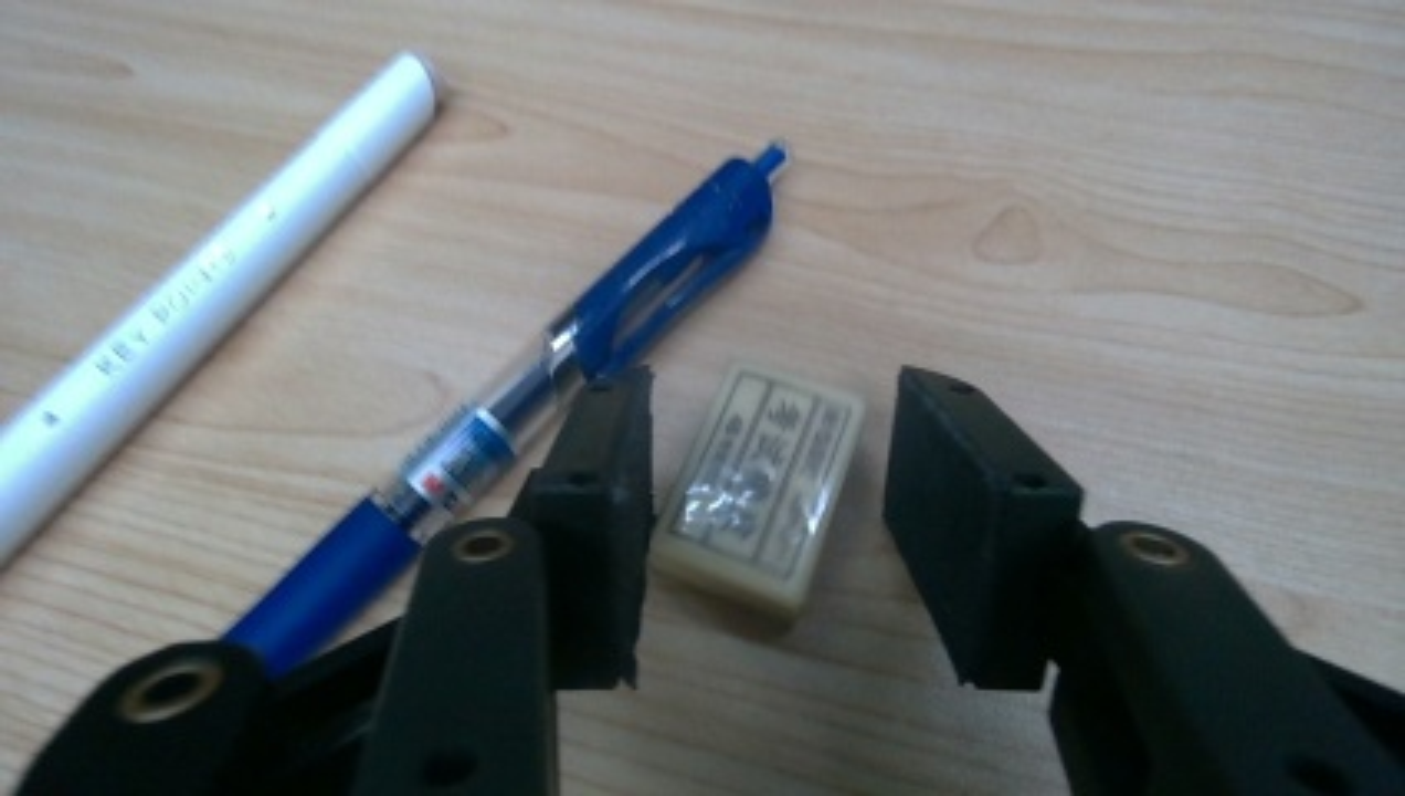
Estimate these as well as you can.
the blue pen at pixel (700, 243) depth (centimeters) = 12.6
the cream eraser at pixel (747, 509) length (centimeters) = 3.5
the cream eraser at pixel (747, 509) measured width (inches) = 0.8
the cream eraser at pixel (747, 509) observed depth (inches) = 4.0
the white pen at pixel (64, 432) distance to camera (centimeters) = 11.4
